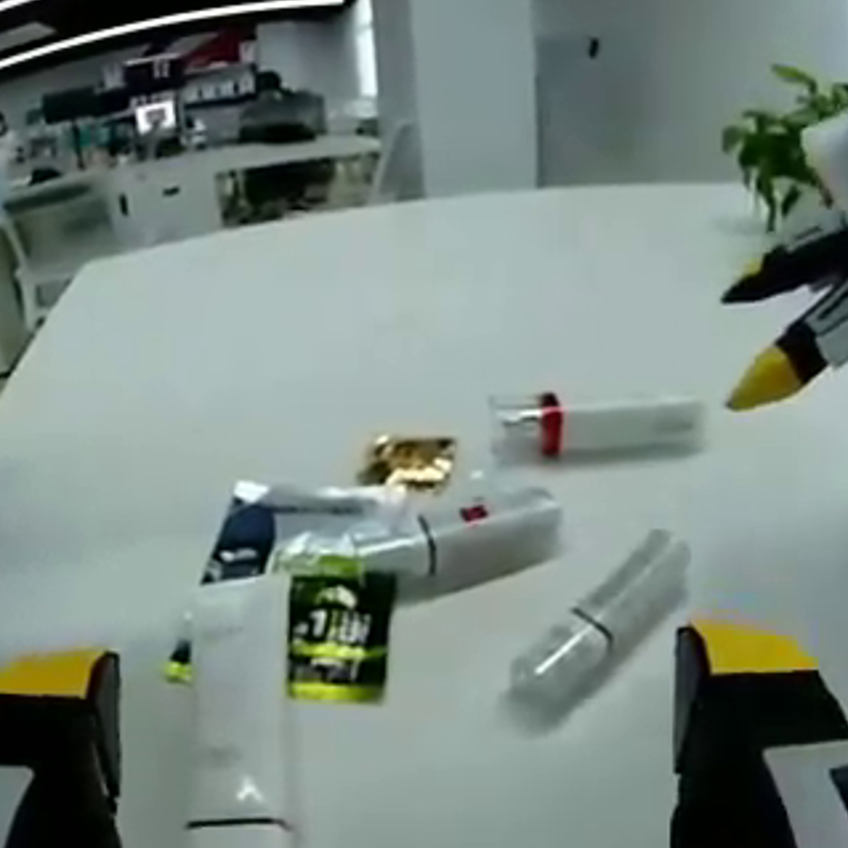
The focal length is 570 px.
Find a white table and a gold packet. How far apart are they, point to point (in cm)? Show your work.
White table: at (320, 312), depth ≈ 67.9 cm
Gold packet: at (408, 458), depth ≈ 41.3 cm
Offset across the image ≈ 16.9 cm
Depth offset = 67.9 − 41.3 = 26.6 cm
Straight-line distance = √(offset across the image² + depth offset²) = √(16.9² + 26.6²) = 31.5 cm
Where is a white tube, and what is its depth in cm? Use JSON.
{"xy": [240, 764], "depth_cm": 19.4}
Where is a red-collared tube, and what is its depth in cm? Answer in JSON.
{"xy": [599, 426], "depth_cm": 38.5}
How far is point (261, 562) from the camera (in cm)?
32.4
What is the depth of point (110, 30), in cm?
450.5
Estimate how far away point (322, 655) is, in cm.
26.7
